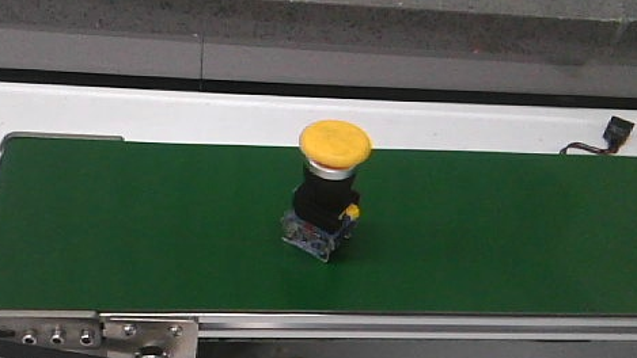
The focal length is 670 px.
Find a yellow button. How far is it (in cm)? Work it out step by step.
Pixel: (336, 144)
Edges: (300, 140), (371, 148)
Apparent size = sqrt((371 - 300)^2 + (148 - 140)^2) = 71 px
True size: about 3.9 cm
Distance = focal length * true size / apparent size = 670 * 3.9 / 71 = 36.8 cm
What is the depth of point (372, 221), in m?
0.417
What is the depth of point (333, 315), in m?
0.364
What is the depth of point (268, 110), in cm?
61.8
